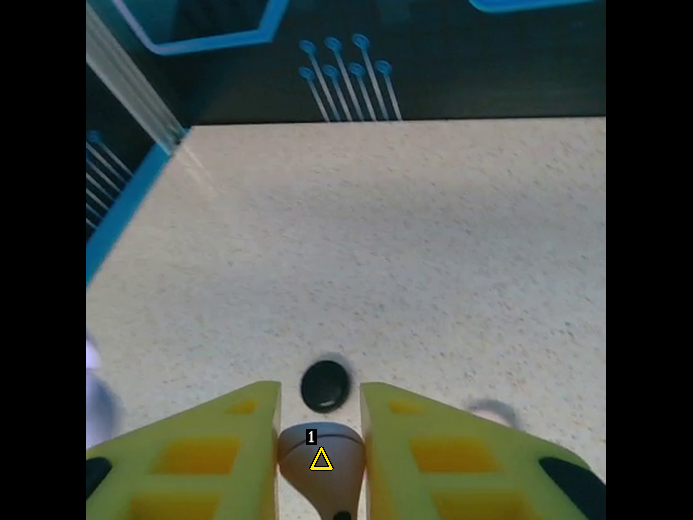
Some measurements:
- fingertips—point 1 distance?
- 1.0cm
